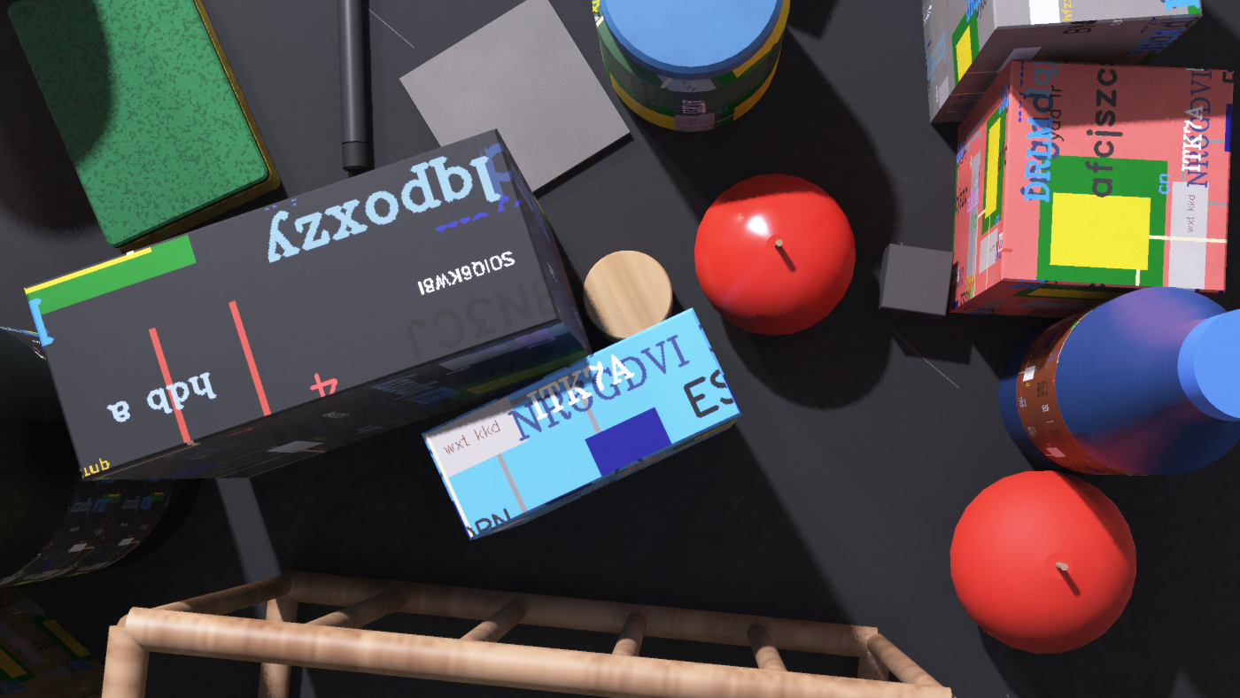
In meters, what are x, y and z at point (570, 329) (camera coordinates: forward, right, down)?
(0.604, -0.016, -0.006)

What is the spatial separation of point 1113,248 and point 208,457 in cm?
30.0

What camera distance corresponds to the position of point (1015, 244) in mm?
623

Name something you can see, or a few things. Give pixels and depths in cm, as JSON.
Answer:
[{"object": "box", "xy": [311, 321], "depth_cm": 54.7}]

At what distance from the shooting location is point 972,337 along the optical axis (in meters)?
0.75

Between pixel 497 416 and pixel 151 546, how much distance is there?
0.23 metres

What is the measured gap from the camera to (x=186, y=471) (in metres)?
0.63

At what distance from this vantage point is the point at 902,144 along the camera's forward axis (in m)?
0.75

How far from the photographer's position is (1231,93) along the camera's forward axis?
62.4 centimetres

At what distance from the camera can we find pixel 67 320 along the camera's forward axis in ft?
1.80

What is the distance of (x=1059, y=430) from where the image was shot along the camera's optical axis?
0.64 metres

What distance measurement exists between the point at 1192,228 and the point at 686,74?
176mm

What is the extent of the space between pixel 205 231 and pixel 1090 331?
10.83 inches

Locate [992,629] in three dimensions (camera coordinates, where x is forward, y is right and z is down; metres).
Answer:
(0.697, 0.136, 0.102)

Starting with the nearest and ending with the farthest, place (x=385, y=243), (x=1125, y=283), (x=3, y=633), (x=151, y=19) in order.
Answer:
(x=385, y=243)
(x=1125, y=283)
(x=3, y=633)
(x=151, y=19)

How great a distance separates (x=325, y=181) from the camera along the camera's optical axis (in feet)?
2.49

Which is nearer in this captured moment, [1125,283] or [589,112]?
[1125,283]

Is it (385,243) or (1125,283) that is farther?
(1125,283)
